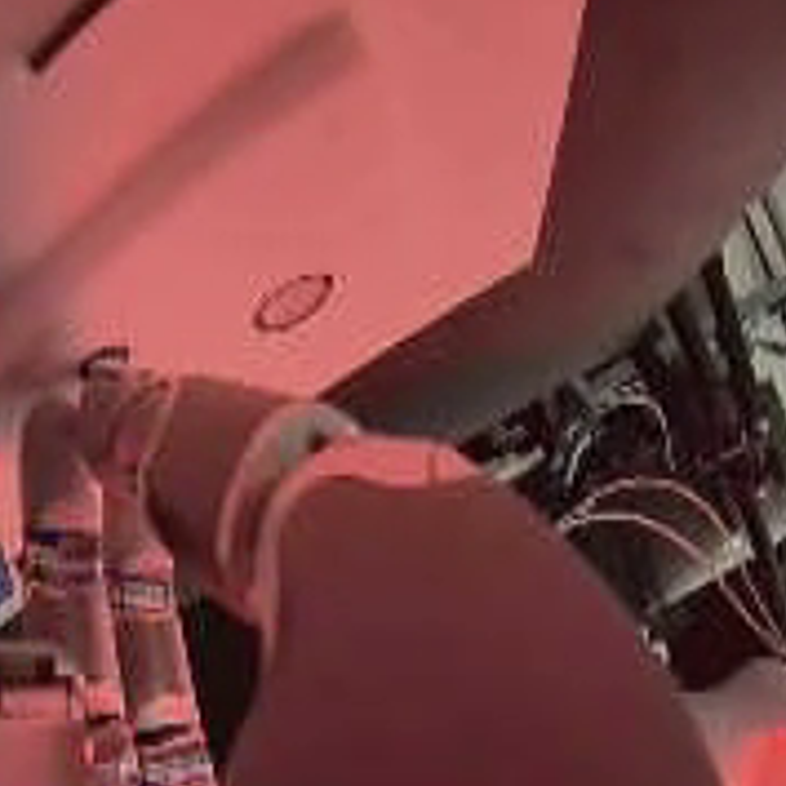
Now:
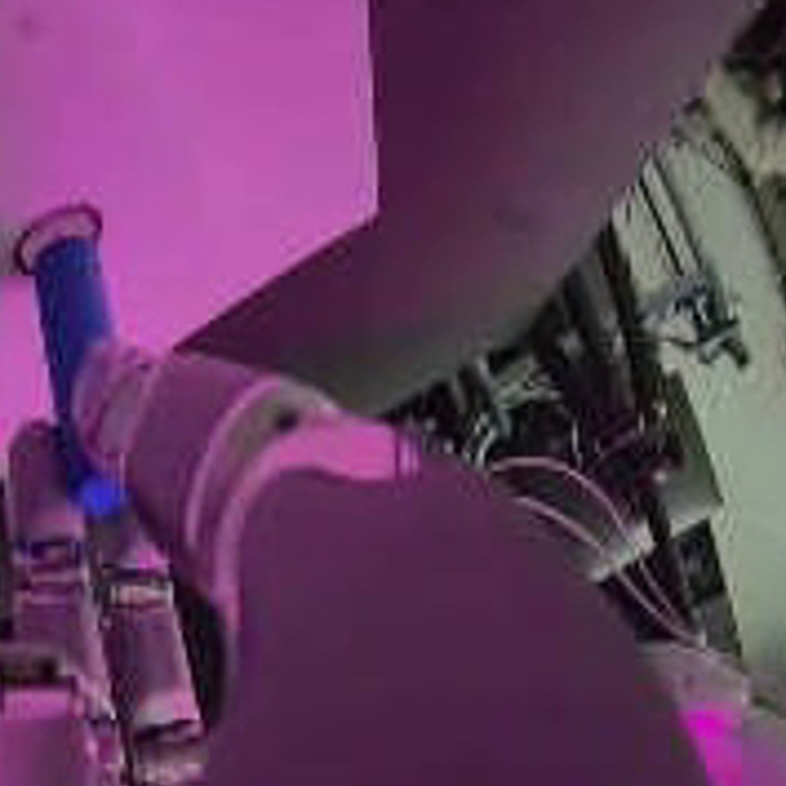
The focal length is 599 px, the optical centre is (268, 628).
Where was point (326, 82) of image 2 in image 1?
[519, 159]
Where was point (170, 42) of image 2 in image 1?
[415, 133]
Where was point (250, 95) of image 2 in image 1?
[461, 173]
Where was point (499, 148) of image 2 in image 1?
[639, 198]
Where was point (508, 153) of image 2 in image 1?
[645, 200]
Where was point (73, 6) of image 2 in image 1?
[353, 104]
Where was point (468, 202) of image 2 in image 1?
[605, 243]
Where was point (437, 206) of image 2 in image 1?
[579, 249]
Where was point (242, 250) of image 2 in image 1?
[420, 298]
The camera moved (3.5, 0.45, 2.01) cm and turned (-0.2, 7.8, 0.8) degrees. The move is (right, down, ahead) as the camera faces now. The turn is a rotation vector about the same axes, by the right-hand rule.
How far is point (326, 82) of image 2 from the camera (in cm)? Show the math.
Match in image 1: (519, 159)
Lens distortion: too large to triangulate
Depth by eye ≈ 12.9 cm
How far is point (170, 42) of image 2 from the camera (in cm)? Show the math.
Match in image 1: (415, 133)
Lens distortion: too large to triangulate
Depth by eye ≈ 9.7 cm
